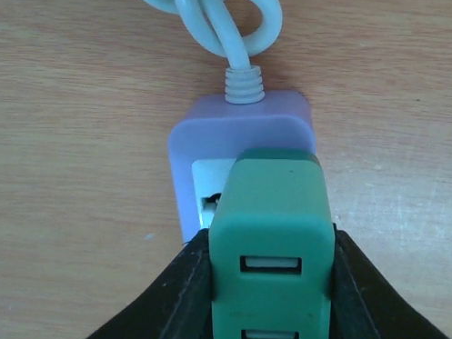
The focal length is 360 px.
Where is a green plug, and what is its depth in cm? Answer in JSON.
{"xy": [271, 235], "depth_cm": 7.5}
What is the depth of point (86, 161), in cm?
15.5
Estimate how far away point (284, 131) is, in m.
0.109
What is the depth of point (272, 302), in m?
0.076
